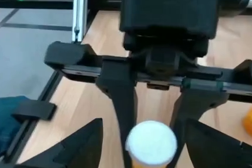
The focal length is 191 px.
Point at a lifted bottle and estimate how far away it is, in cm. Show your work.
Pixel: (150, 153)
Endpoints: (126, 143), (167, 164)
Apparent size = √((167 - 126)² + (164 - 143)²) = 46 px
Actual size ≈ 2.4 cm
Distance = focal length · actual size / apparent size = 191 · 2.4 / 46 = 10.0 cm
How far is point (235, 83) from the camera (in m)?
0.14
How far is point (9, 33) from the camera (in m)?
1.89
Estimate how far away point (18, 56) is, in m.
1.64
